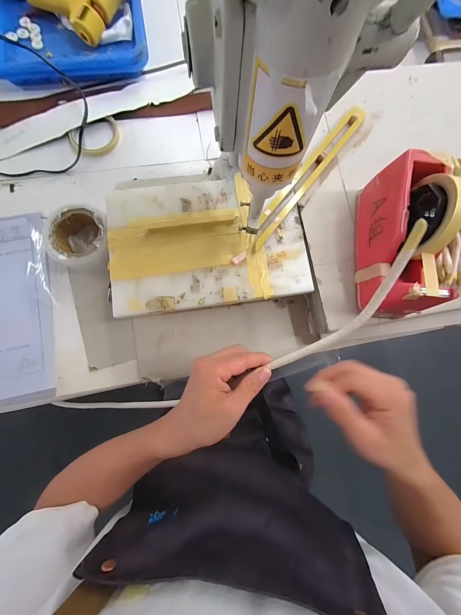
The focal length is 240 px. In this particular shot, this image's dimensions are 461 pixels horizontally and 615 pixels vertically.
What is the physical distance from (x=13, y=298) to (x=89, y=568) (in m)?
0.382

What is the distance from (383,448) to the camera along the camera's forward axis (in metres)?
0.223

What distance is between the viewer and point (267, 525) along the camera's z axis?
0.246m

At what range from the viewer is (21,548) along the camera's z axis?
0.240 metres

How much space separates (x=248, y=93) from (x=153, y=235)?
0.791 ft

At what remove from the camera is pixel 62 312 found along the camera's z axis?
1.281ft

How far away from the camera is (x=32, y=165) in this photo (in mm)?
418

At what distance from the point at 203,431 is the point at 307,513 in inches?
6.25

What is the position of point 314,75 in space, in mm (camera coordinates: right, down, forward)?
(46, -127, 129)

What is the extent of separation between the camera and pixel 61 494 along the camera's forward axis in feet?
0.908

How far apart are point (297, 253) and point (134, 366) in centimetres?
31.6

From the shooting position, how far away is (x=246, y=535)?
0.232 metres

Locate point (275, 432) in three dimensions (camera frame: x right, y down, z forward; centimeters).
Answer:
(8.6, 24.0, 45.3)

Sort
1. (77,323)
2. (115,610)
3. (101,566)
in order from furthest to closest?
(77,323) → (101,566) → (115,610)

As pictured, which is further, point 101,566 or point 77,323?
point 77,323

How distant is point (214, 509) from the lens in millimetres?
263

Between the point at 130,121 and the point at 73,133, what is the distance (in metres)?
0.104

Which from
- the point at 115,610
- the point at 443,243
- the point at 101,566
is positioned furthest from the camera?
the point at 443,243

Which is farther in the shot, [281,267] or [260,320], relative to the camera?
[260,320]

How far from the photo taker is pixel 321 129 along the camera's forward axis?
0.399 meters

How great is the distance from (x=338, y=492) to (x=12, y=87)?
1.048 meters

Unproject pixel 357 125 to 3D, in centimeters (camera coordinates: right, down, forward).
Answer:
(21.4, -30.6, 39.6)

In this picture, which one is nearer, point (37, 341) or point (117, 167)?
point (37, 341)
